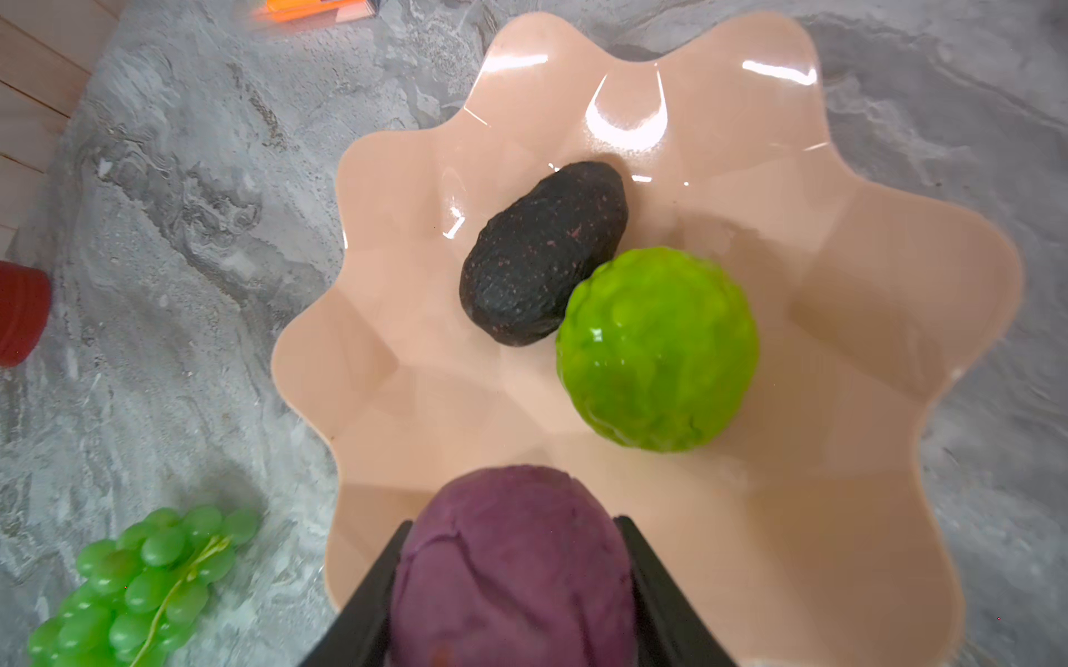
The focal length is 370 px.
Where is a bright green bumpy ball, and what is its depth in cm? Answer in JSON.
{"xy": [658, 346], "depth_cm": 11.5}
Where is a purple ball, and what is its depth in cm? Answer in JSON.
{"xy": [520, 580], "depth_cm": 6.0}
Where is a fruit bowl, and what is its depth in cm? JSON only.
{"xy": [784, 519], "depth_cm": 12.9}
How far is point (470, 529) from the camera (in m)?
0.068
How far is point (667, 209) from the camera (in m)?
0.177
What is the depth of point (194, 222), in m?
0.309
